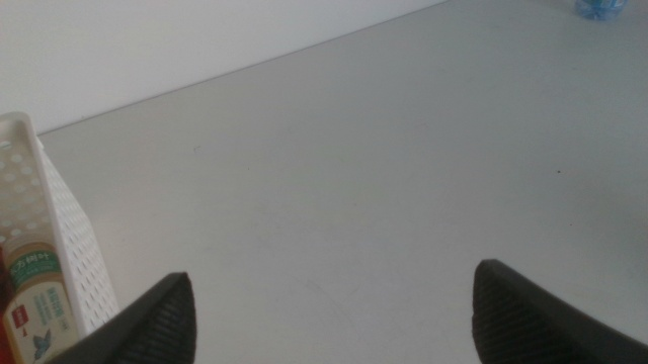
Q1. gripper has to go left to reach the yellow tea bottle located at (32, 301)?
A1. Yes

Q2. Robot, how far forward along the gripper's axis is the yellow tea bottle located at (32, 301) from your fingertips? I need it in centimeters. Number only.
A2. 20.9

